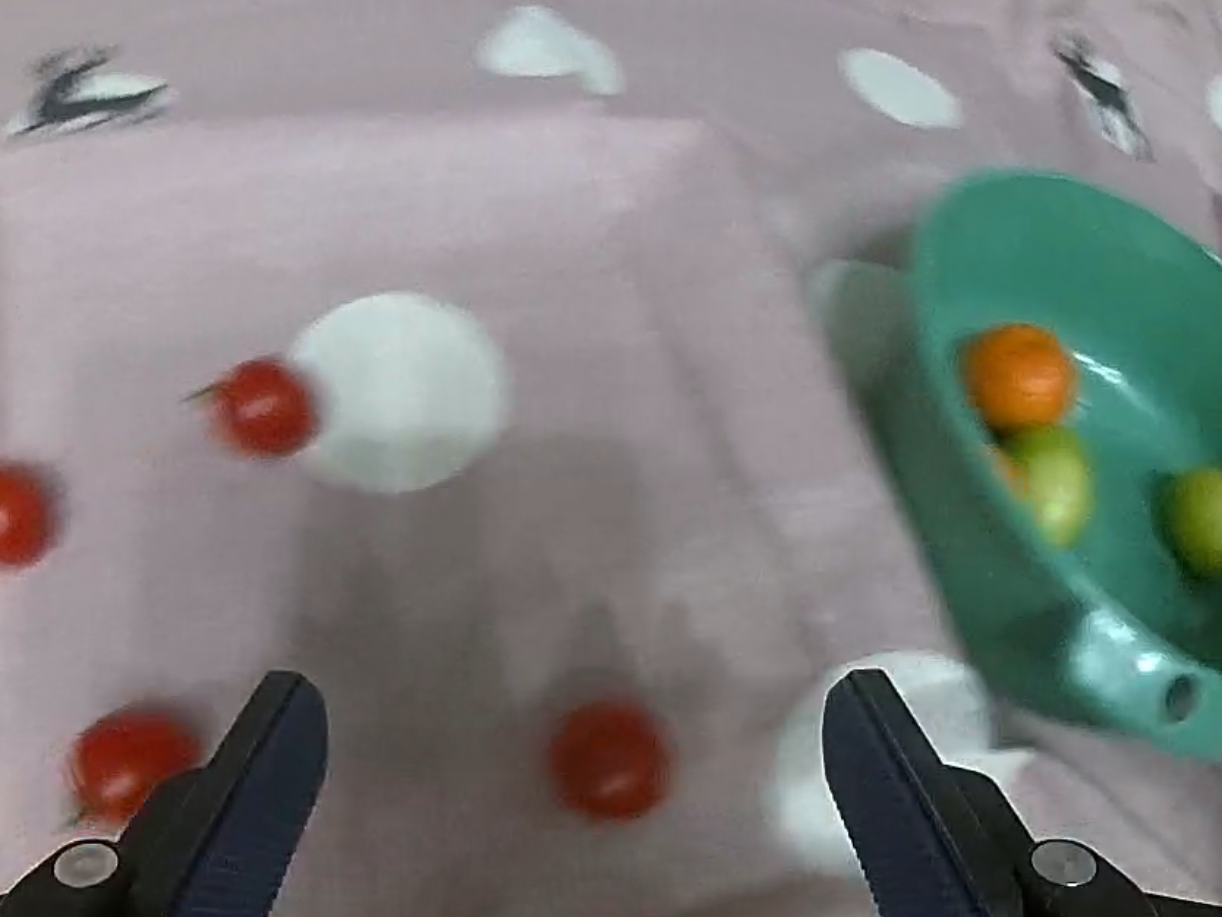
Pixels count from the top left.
Lit by the same flash from equal distance, which of the red cherry tomato seen at (608, 759) or the green bowl seen at (1105, 633) would block more of the light?
Answer:
the green bowl
Which should you avoid if you want the larger object, the green bowl seen at (1105, 633) or the red cherry tomato seen at (608, 759)?
Answer:
the red cherry tomato
